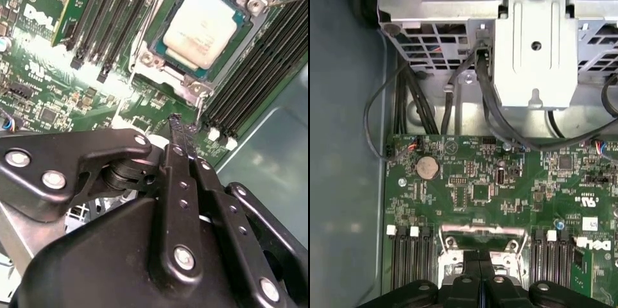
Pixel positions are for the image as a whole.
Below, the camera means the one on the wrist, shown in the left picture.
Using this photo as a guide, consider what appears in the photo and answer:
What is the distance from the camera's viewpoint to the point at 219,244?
0.273ft

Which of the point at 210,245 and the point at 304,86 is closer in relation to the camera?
the point at 210,245

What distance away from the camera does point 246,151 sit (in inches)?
9.10

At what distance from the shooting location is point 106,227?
68mm

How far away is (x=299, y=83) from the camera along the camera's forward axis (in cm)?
20.5

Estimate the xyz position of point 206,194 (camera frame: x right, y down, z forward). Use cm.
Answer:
(2.2, 1.7, 10.5)

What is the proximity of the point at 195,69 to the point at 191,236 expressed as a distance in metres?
0.16

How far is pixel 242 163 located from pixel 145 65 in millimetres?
120

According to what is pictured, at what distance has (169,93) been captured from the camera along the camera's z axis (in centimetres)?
21.5

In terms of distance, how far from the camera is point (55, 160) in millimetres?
77

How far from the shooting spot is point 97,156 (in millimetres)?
92

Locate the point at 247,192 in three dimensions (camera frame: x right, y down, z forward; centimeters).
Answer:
(4.4, 1.8, 12.1)

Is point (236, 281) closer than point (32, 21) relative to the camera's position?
Yes

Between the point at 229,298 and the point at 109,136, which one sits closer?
the point at 229,298

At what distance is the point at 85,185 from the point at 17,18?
0.15m

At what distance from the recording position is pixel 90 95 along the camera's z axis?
0.696 feet

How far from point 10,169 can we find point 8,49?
0.542ft

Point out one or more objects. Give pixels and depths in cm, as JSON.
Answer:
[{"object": "thin silver cover", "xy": [144, 51], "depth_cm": 19.0}]
